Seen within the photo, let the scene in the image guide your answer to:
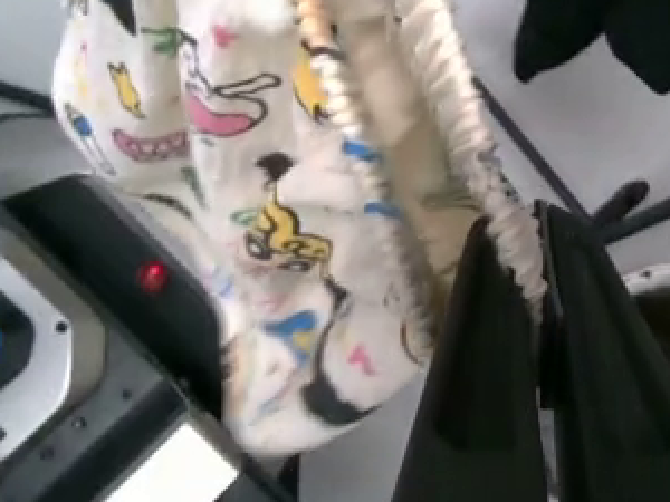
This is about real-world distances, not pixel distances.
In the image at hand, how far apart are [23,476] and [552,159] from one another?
2.943 feet

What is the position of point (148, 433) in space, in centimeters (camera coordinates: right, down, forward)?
(-11.9, 12.0, 50.2)

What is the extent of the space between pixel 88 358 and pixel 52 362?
0.021 metres

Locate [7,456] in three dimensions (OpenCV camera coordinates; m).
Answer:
(-0.202, 0.129, 0.496)

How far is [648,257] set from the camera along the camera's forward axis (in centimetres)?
114.8

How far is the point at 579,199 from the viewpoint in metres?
1.135

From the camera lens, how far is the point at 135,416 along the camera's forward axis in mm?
513

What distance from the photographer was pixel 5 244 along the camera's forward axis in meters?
0.517

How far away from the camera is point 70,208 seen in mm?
770

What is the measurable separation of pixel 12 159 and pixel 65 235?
0.288 feet

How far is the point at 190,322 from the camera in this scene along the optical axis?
0.765 metres

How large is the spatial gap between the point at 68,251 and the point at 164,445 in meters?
0.345

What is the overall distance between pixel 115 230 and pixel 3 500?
0.321 metres

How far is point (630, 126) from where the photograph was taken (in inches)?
46.44

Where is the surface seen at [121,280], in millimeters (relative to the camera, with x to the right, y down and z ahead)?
(-206, 29, 767)

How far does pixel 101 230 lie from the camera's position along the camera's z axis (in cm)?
77.0

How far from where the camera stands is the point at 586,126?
116.7 cm
